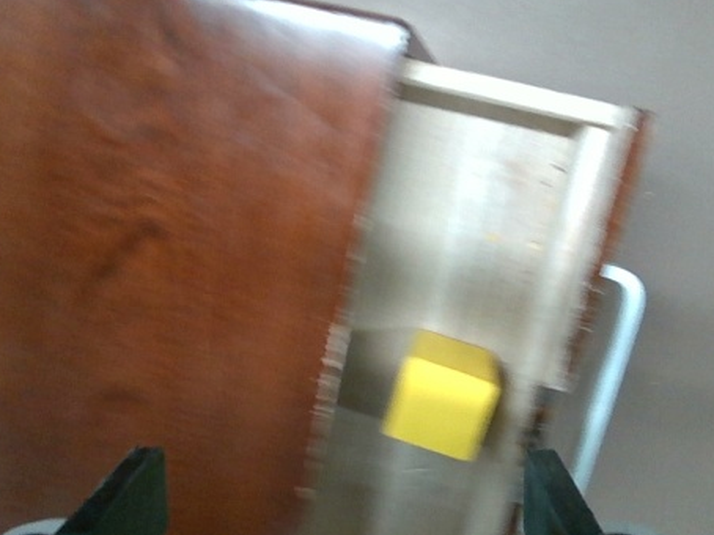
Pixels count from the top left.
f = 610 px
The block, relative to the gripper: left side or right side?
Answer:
Right.
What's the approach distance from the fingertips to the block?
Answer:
I'd say 15.8 cm.
